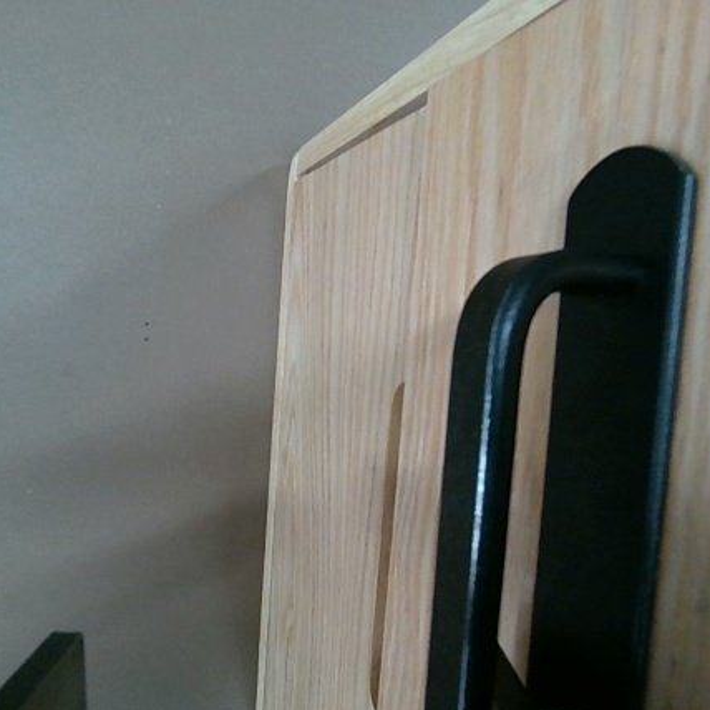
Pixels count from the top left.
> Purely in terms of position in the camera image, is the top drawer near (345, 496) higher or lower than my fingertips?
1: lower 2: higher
2
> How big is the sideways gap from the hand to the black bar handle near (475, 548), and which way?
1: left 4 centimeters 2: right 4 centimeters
2
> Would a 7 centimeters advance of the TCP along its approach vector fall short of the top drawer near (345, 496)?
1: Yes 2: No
1
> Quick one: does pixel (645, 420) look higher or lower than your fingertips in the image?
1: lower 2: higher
2
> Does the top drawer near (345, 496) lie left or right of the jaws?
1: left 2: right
2
